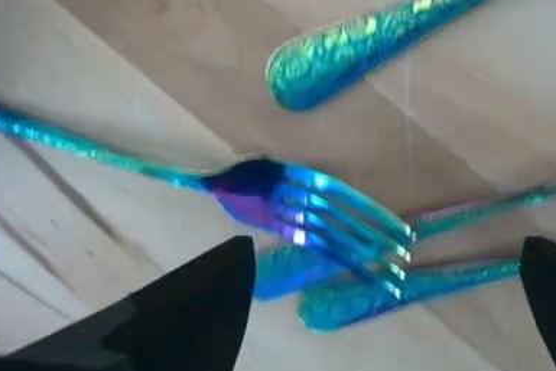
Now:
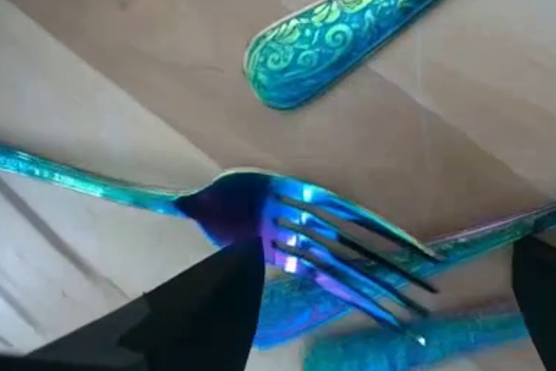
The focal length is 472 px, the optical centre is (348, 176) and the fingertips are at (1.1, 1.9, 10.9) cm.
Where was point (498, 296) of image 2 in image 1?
[460, 258]
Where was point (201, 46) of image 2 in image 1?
[226, 52]
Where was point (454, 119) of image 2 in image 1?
[431, 127]
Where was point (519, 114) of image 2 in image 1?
[479, 127]
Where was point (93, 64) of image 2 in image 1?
[129, 59]
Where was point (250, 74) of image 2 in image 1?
[270, 80]
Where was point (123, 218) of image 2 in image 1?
[149, 190]
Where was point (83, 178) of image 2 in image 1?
[113, 155]
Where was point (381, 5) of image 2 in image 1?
[381, 35]
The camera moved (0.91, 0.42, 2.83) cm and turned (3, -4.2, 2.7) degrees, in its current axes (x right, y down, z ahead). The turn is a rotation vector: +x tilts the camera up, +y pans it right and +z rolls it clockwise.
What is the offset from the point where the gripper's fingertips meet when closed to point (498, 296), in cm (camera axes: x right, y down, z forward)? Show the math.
Same point in image 1: (460, 258)
Lens distortion: small, but the parallax is too slight for a reliable depth
Depth by eye ≈ 10.5 cm
Right of the camera = (x − centre x) × depth ÷ focal length = (498 − 348) × 10.5 ÷ 472 = 3.3 cm
Down from the camera = (y − centre y) × depth ÷ focal length = (296 − 176) × 10.5 ÷ 472 = 2.7 cm
From the fingertips = (right, down, depth) − fingertips = (3.3, 2.7, 10.5) − (1.1, 1.9, 10.9) = (2.2, 0.8, -0.4) cm
Between the fingers? maybe
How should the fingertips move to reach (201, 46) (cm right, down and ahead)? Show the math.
Same point in image 1: (226, 52)
Lens distortion: small
Without the rotation = (226, 52) rotated by (-3, 4.2, -2.7) degrees = (259, 85)
Disparity in x = 259 − 201 = 58 px
Pixels from centre = 259 − 348 = -89 px
Depth = (focal length × move right − pixels from centre × move ahead) ÷ disparity = (472 × 0.91 − (-89) × 2.83) ÷ 58 = (429.52 − (-251.87)) ÷ 58 = 681.39 ÷ 58 = 11.7 cm
Right of the camera = (x − centre x) × depth ÷ focal length = (201 − 348) × 11.7 ÷ 472 = -3.6 cm
Down from the camera = (y − centre y) × depth ÷ focal length = (46 − 176) × 11.7 ÷ 472 = -3.2 cm
From the fingertips = (right, down, depth) − fingertips = (-3.6, -3.2, 11.7) − (1.1, 1.9, 10.9) = (-4.7, -5.1, 0.8) cm
Between the fingers? no
